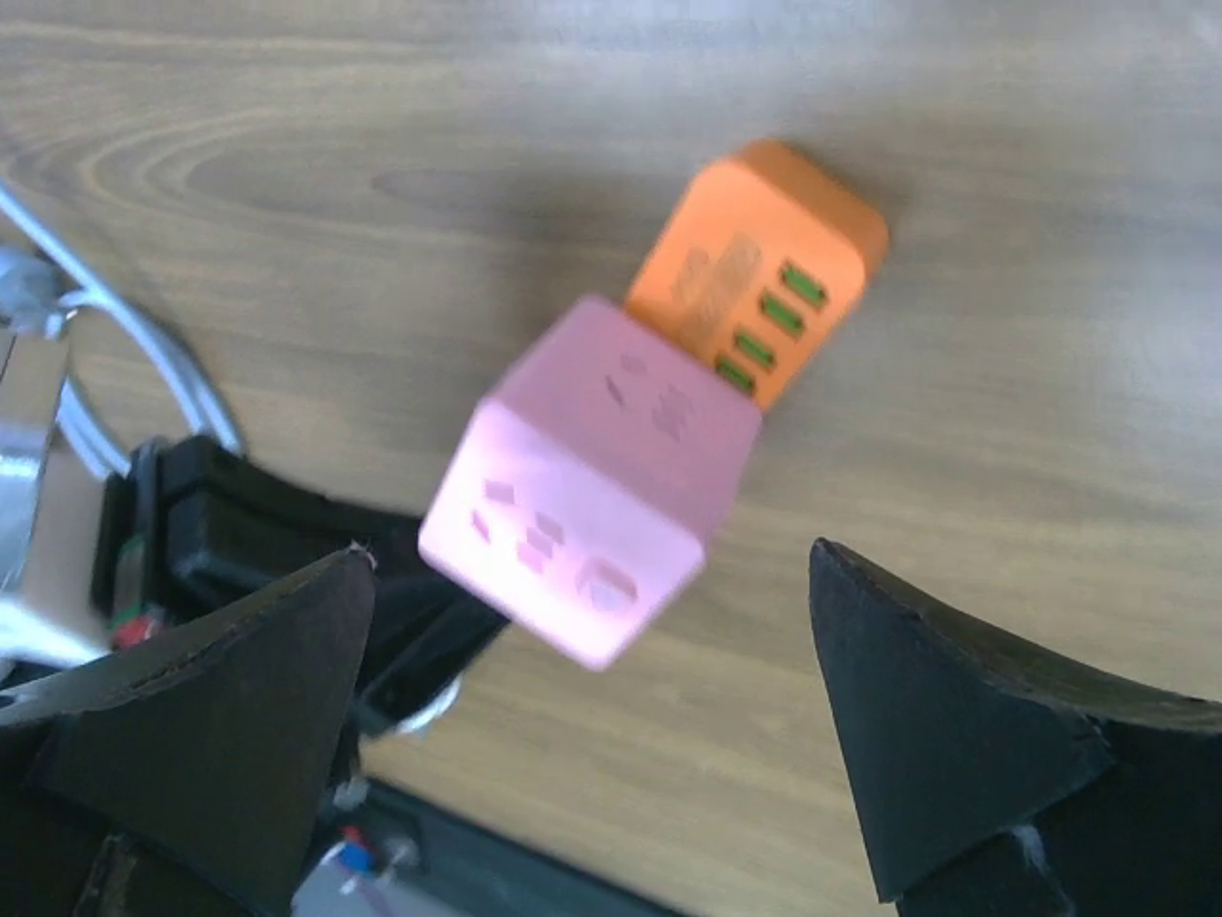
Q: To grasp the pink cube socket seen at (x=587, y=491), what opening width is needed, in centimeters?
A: 5.9 cm
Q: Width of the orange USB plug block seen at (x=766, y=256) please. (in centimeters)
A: 4.6 cm
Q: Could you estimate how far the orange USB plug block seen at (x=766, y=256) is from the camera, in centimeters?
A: 17.5 cm
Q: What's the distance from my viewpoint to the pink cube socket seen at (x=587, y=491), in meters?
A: 0.164 m
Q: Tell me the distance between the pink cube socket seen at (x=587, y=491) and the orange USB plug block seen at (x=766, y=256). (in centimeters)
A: 6.9 cm
